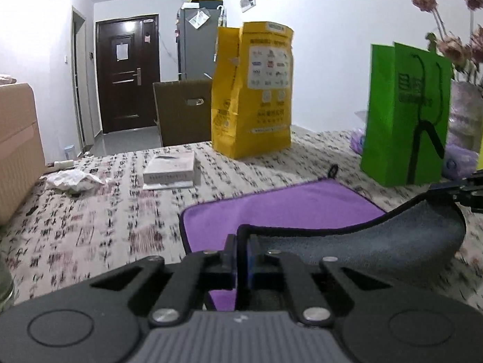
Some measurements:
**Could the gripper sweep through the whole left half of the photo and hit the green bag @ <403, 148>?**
no

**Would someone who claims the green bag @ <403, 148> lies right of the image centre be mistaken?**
no

